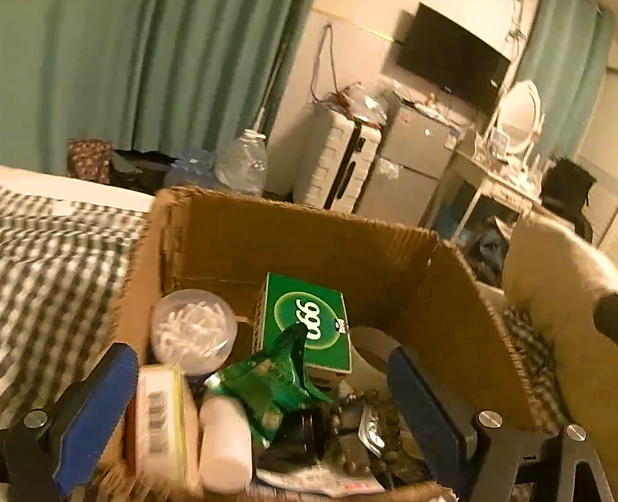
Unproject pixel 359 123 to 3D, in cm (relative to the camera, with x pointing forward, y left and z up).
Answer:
(157.8, -25.5, 61.0)

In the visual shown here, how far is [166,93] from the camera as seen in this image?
1792mm

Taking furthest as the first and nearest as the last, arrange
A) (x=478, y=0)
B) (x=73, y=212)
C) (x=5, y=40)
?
(x=478, y=0), (x=5, y=40), (x=73, y=212)

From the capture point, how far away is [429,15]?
1564mm

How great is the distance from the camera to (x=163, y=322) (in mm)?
234

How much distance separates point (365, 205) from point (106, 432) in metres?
1.781

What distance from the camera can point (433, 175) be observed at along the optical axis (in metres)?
1.769

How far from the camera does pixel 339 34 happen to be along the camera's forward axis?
1.675 meters

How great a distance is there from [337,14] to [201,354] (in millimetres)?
1986

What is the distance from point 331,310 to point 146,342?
16.0cm

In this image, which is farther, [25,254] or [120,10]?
[120,10]

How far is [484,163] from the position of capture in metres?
1.823

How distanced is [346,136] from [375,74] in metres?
0.567

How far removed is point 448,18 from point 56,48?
6.474 feet

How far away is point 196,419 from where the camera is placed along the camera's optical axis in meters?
0.197

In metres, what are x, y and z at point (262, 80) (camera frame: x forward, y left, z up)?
(1.804, 0.240, 0.978)

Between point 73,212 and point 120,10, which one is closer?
point 73,212

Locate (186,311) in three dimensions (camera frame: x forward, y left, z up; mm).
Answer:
(246, 92, -46)

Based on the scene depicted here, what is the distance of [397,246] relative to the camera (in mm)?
334

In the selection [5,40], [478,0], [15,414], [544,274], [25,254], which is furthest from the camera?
[478,0]

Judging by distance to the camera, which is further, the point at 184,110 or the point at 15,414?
the point at 184,110

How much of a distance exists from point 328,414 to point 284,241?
15.1 cm

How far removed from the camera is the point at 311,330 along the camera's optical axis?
10.91 inches
